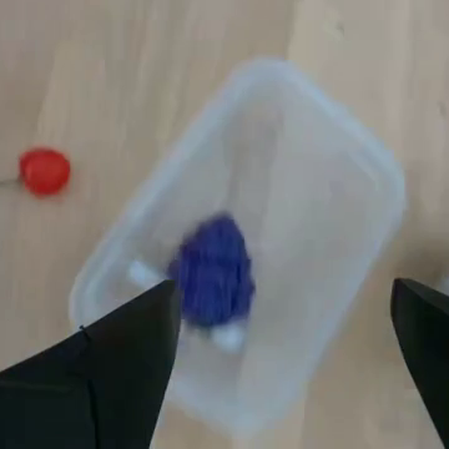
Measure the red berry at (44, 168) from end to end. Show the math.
Physical size ≈ 2.4 cm
Opposite edges: (44, 147), (44, 195)
Size in pixels = 195 − 147 = 48 px
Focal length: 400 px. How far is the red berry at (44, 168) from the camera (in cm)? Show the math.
Depth = focal length × physical size ÷ size in pixels = 400 × 2.4 ÷ 48 = 20.0 cm
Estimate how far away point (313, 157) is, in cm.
27.5
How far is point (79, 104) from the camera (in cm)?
23.0
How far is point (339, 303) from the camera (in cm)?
27.7
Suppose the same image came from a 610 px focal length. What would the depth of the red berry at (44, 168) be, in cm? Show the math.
Depth = focal length × physical size ÷ size in pixels = 610 × 2.4 ÷ 48 = 30.5 cm
